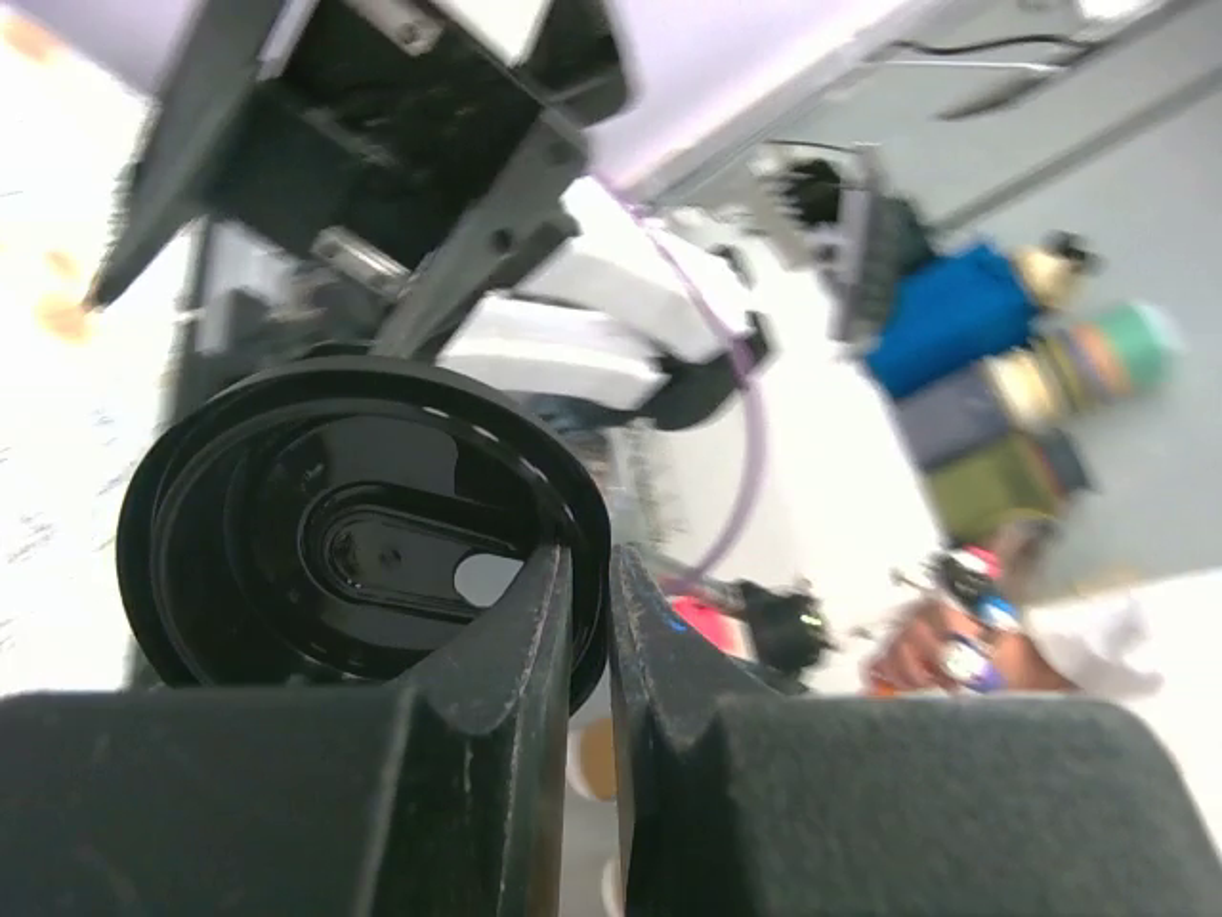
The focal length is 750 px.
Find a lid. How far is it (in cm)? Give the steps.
Position in the image: (340, 511)
Opposite edges: (120, 512), (608, 539)
Size in pixels = sqrt((608 - 120)**2 + (539 - 512)**2) = 489 px
Real size ~ 8.3 cm
Depth = focal length * real size / size in pixels = 750 * 8.3 / 489 = 12.7 cm
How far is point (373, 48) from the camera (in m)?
0.24
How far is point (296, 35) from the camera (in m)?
0.23
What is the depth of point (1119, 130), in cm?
237.2
